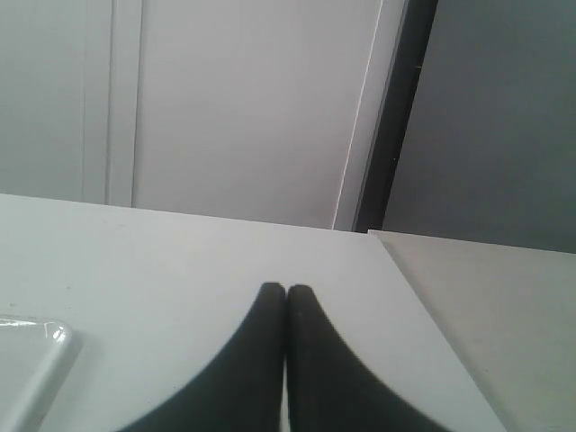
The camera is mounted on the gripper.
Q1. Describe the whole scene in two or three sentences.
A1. A plain white surface stretches out below the camera, with a pale, round-cornered item partly visible at the left edge. Smooth light grey panels stand behind it, with a darker grey area on the right. The dark, pointed fingers of a gripper come up from the bottom of the view.

Q2. What distance separates the spot at <68, 91> from the camera? Write numbers in words.
A2. one hundred two centimetres

Q3. Need to know the nearer one: the point at <27, 361> or the spot at <486, 56>.
A3. the point at <27, 361>

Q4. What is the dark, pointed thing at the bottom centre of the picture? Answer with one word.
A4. Gripper

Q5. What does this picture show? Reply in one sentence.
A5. It shows a mostly empty white surface in front of pale grey panels, with a dark gripper reaching in from the bottom.

Q6. If I'm looking through this camera, how far away is the spot at <292, 165>? Write numbers in words.
A6. one hundred seventeen centimetres

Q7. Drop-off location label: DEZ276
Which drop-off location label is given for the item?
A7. The drop-off location label is DEZ276.

